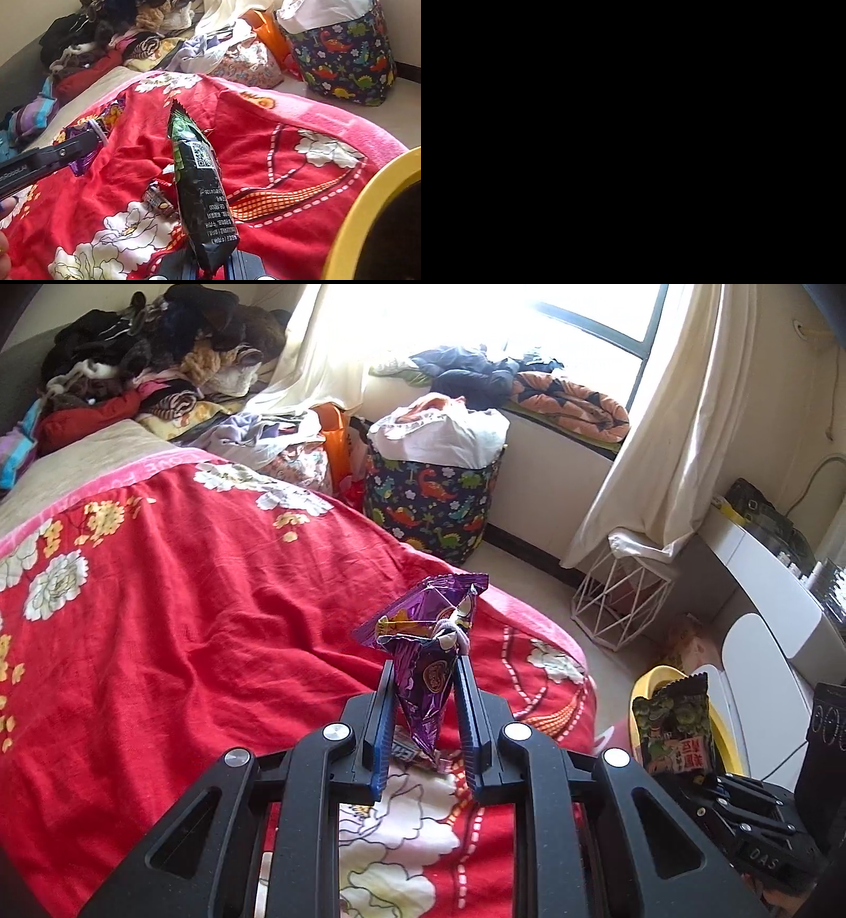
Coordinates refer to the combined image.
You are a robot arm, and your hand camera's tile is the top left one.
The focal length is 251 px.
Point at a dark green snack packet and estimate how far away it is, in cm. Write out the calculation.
Pixel: (201, 186)
Opposite edges: (177, 195), (222, 184)
Size in pixels = sqrt((222 - 177)**2 + (195 - 184)**2) = 46 px
Actual size ~ 1.8 cm
Depth = focal length * actual size / size in pixels = 251 * 1.8 / 46 = 9.8 cm
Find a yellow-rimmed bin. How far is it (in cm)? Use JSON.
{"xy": [347, 230], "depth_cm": 13.3}
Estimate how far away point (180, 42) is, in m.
1.555
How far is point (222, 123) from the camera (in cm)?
33.0
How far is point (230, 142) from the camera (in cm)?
32.5
